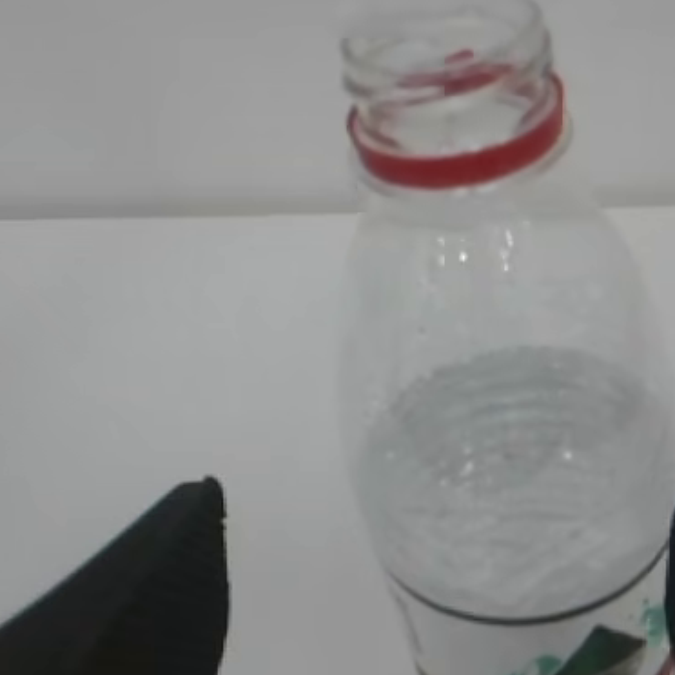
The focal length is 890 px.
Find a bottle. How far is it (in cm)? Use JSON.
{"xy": [536, 665], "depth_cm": 17.0}
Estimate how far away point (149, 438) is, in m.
0.40
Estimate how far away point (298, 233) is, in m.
0.51
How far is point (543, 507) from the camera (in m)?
0.15
